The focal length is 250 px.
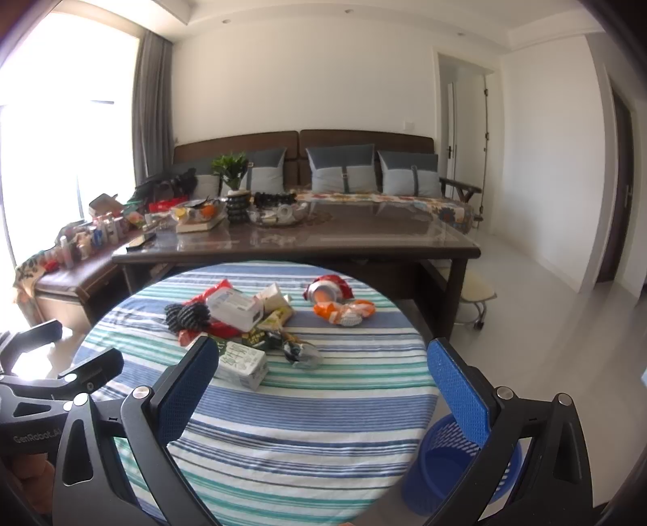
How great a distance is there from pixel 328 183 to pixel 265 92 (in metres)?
1.14

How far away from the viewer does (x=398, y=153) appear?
78.88 inches

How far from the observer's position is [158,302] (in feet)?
1.61

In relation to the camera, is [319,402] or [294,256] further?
[294,256]

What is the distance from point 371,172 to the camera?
2.03m

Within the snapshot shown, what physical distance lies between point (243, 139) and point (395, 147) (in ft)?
4.66

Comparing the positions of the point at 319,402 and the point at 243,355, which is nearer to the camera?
the point at 319,402

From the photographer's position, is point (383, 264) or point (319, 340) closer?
point (319, 340)

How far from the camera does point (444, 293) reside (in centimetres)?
83.8

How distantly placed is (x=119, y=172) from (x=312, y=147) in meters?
1.96

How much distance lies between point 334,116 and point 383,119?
47.2 centimetres

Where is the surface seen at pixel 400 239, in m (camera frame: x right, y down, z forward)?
(0.252, -0.089, 0.762)

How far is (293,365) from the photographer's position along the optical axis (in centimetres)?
34.6

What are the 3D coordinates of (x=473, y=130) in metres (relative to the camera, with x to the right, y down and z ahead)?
(1.952, -1.757, 2.392)

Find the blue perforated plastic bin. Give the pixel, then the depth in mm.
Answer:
[441,465], 472 mm

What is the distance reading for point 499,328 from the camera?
1.04 metres

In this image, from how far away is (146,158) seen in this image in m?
1.78

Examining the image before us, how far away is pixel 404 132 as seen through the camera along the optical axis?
2068 millimetres
